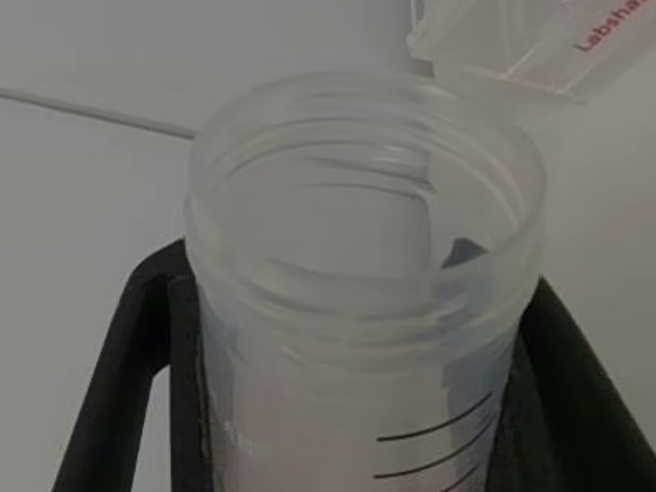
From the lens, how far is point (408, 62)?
525 mm

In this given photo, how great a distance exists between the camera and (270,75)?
19.06 inches

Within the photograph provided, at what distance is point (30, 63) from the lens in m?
0.434

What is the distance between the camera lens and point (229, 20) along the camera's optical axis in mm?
487

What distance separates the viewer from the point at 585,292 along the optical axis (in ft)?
1.320

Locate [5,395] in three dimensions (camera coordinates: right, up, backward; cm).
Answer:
(-11.6, -5.4, -37.5)

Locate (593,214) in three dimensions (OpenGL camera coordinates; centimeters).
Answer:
(9.7, 1.1, -40.6)

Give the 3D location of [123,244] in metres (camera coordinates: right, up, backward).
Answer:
(-0.082, 0.000, -0.421)

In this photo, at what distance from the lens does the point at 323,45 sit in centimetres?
50.5

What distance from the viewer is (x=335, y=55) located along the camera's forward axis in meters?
0.505

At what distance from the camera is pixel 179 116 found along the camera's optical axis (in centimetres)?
45.6

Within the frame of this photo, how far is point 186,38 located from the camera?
1.550 feet
